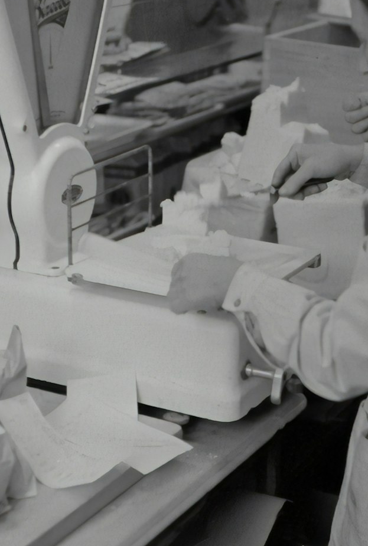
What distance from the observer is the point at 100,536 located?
3.52 ft

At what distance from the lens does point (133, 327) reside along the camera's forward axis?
126 cm

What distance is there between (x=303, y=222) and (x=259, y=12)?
0.80 meters

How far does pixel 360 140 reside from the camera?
1952 millimetres

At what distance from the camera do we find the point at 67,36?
1.34 meters

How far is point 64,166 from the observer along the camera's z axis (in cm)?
134

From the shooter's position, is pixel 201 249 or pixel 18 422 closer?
pixel 18 422

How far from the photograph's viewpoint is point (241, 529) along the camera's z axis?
1372 mm

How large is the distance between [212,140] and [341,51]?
0.40 metres

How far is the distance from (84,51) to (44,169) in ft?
0.69

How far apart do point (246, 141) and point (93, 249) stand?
1.76ft

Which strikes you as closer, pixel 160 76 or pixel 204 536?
pixel 204 536

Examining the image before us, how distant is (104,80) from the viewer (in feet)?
6.26

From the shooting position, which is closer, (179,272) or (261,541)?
(179,272)

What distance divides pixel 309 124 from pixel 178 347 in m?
0.73

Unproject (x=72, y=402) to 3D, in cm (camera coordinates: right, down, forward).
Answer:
(-15, 18, 125)

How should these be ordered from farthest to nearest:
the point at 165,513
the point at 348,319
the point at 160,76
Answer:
the point at 160,76 → the point at 165,513 → the point at 348,319

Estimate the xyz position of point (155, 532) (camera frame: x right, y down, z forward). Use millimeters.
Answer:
(-34, 312, 1102)

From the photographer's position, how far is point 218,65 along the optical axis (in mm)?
2214

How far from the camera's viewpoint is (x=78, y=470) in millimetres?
1121

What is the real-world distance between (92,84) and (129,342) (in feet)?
1.38

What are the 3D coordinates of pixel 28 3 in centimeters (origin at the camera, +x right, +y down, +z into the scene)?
(-22, -37, 125)

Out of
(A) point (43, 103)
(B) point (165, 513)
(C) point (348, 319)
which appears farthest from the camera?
(A) point (43, 103)
